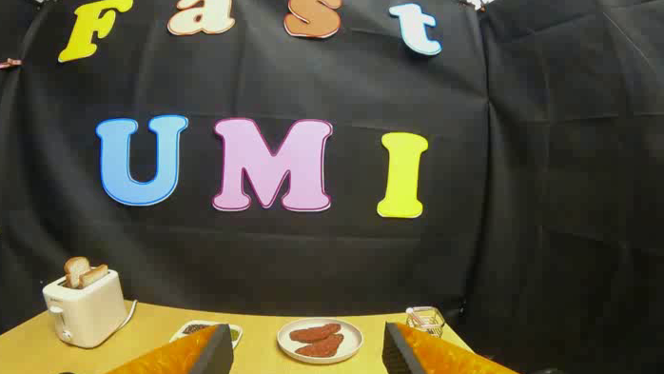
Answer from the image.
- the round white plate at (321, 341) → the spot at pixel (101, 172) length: 86.3 cm
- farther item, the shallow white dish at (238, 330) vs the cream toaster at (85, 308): the shallow white dish
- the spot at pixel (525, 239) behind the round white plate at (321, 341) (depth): 23.0 cm
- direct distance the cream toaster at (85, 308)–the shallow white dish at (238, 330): 37.7 cm
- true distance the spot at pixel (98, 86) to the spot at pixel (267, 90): 60.9 cm
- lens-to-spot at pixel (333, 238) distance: 93.2 cm
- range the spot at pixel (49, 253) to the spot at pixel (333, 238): 101.8 cm
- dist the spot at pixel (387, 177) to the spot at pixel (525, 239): 52.3 cm
